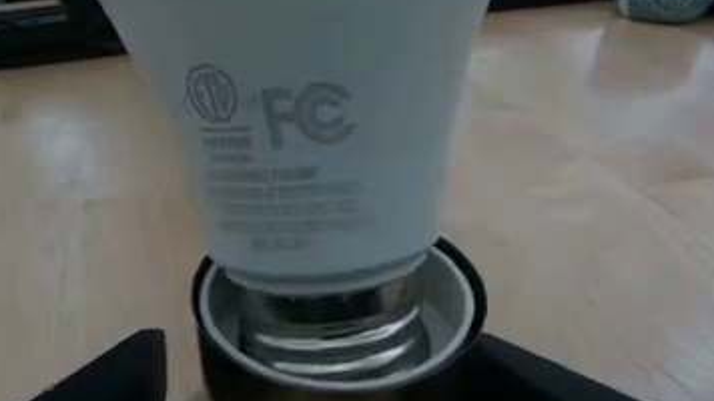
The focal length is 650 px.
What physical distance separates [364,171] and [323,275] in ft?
0.047

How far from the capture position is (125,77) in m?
0.389

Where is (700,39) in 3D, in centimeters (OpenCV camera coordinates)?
(21.3, -10.0, 45.6)

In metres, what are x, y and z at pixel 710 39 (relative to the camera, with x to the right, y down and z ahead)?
(0.218, -0.100, 0.456)

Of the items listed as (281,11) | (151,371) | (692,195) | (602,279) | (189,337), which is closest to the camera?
(281,11)

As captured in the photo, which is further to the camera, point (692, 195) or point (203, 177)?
point (692, 195)

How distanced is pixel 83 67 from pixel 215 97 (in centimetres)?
37.8

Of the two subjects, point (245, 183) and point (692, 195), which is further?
point (692, 195)

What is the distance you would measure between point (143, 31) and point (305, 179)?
0.081ft

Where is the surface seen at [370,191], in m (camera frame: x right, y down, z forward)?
(0.001, -0.001, 0.078)

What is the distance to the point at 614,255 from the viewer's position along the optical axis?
243 millimetres

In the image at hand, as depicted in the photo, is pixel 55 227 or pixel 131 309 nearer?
pixel 131 309

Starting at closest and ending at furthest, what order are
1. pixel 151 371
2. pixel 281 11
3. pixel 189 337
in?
pixel 281 11 < pixel 151 371 < pixel 189 337

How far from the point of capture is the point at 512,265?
9.23 inches

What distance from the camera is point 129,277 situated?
0.717ft

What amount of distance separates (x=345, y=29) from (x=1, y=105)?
0.347 meters

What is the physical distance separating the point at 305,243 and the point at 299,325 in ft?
0.042

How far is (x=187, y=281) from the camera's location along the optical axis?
218 millimetres

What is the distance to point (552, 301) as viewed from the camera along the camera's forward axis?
0.219 meters

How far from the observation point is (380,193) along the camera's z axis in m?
0.079

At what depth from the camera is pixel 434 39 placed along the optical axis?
0.073m

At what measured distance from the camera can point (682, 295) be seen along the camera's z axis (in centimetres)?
22.4

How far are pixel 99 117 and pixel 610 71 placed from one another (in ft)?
0.942
